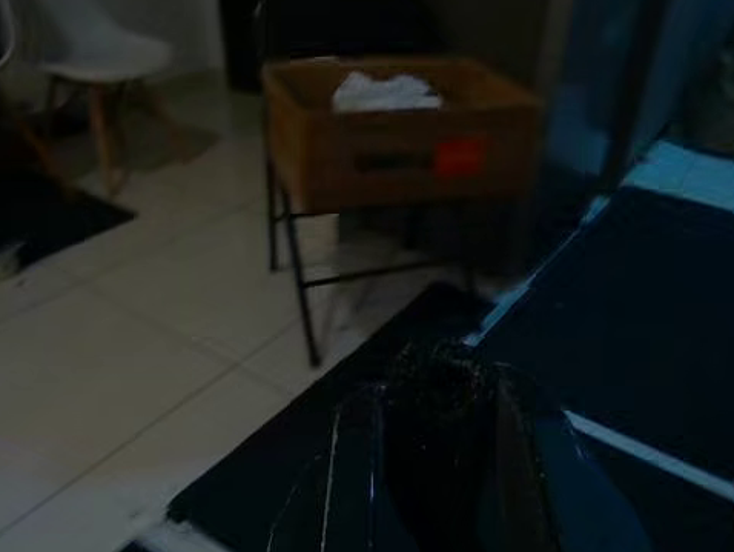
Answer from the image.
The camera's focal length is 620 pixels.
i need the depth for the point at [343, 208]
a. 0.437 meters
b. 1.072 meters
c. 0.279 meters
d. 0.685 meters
b

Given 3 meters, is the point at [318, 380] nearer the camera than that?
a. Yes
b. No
a

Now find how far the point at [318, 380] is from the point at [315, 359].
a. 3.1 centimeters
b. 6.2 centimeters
b

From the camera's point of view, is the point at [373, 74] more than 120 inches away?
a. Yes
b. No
b

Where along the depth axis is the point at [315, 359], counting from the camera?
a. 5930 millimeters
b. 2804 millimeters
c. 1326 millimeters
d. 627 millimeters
c

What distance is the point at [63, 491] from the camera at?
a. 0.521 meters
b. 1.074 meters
b

